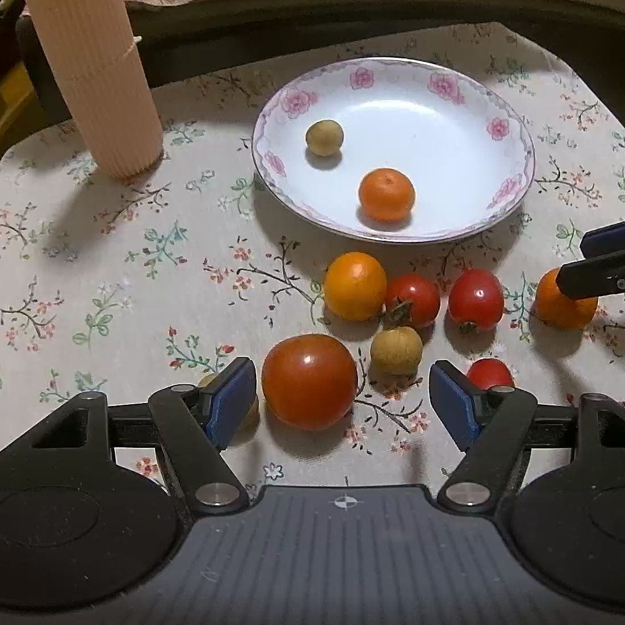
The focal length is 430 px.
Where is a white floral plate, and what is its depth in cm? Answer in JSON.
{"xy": [426, 121], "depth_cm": 29.9}
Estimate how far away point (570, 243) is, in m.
0.249
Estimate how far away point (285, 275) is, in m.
0.237
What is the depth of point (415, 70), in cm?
30.2
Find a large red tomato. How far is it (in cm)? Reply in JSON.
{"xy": [306, 372], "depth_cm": 17.0}
